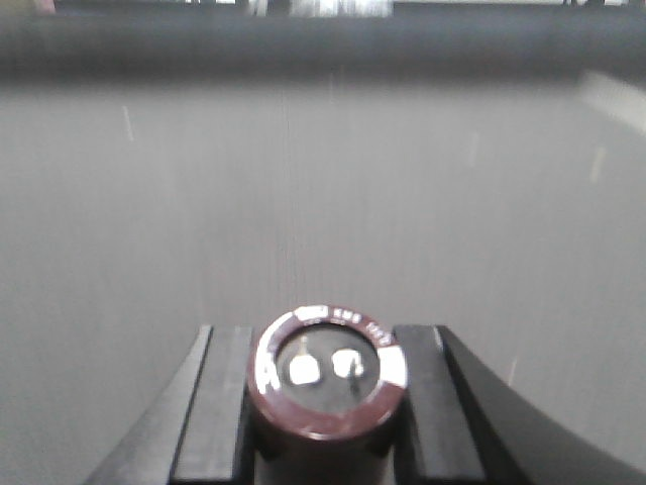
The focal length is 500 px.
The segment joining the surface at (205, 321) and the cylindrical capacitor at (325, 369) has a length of sixteen centimetres.
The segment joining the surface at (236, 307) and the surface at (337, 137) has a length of twenty-two centimetres.
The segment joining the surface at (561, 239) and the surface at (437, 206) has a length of eight centimetres.
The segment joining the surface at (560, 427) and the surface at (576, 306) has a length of twenty centimetres.
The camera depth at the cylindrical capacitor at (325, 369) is nine centimetres.
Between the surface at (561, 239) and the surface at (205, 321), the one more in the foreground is the surface at (205, 321).
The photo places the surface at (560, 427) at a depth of eight centimetres.
